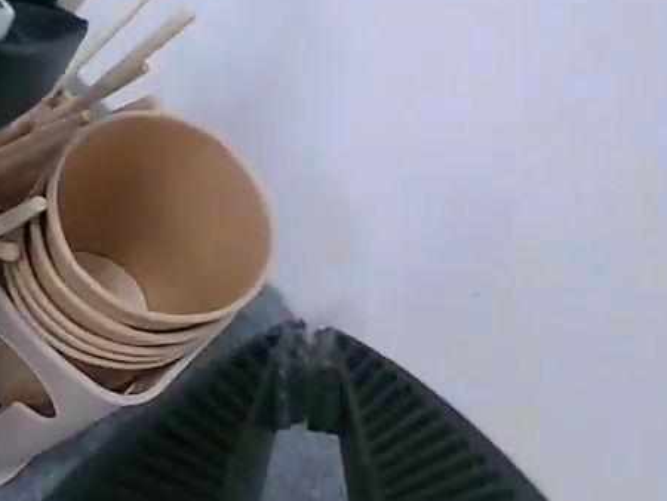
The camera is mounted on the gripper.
Prompt: How far into the scene is the spot at (605, 448), counting from the camera? I need it in cm. Number only.
Response: 45.7

Prompt: Check whether the spot at (329, 288) lies at a greater depth than the spot at (646, 294). Answer yes or no.
Response: Yes.

Prompt: Which is nearer in depth, the spot at (497, 483) or the spot at (322, 322)?
Response: spot at (497, 483)

Prompt: For this image, determine the depth of the spot at (526, 113). I need it in cm. Number only.
Response: 35.8

Prompt: Checking: how far is the spot at (646, 294) from the spot at (541, 159)? I need it in cm. Number only.
Response: 10.2

